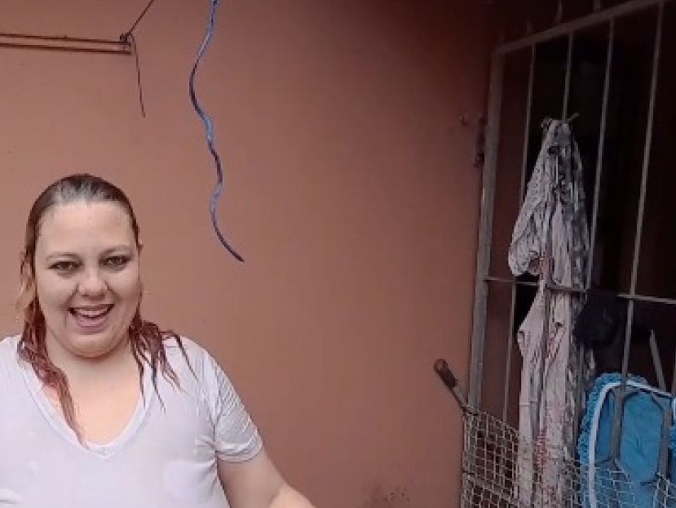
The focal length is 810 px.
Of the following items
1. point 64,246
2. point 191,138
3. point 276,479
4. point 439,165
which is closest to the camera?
point 64,246

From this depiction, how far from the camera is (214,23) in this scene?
8.50 feet

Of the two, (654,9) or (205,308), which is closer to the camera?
(205,308)

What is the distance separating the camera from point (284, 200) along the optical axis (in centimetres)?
275

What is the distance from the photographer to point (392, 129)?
2942 millimetres

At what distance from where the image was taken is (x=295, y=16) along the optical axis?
2.75 m

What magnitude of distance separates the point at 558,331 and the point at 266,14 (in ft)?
4.64

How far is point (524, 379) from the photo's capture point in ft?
9.60

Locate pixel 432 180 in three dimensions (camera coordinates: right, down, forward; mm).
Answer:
(320, -258, 3035)

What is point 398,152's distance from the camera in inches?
117

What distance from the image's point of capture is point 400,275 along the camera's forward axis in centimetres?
301

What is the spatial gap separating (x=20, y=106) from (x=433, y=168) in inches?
57.7

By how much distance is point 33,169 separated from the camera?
7.74ft

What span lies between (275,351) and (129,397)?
1.34 metres

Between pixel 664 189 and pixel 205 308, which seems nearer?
pixel 205 308

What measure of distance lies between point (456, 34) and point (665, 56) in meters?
0.83

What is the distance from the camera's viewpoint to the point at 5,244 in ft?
7.66

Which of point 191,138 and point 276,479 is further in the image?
point 191,138

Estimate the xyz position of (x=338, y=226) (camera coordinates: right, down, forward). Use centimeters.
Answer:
(-1, -9, 286)

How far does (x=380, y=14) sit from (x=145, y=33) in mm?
842

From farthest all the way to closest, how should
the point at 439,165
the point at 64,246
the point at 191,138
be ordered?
the point at 439,165, the point at 191,138, the point at 64,246

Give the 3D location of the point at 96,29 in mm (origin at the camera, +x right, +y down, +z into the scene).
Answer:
(-742, -690, 2425)

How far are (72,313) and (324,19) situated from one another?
1.72 m
